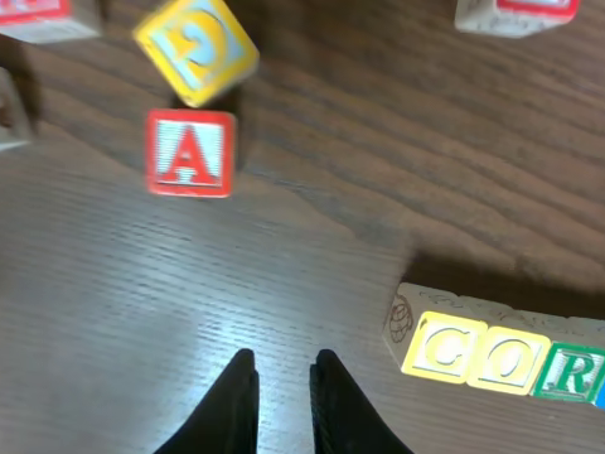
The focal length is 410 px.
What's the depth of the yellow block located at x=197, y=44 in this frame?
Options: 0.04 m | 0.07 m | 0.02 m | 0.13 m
0.13 m
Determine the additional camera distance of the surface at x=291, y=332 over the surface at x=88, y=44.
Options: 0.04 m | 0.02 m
0.04 m
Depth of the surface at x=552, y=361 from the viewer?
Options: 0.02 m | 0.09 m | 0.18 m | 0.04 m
0.18 m
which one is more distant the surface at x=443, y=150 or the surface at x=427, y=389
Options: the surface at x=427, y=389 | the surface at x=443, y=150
the surface at x=427, y=389
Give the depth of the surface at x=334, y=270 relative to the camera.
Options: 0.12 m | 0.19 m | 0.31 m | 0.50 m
0.19 m
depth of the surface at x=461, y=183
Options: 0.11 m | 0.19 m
0.19 m
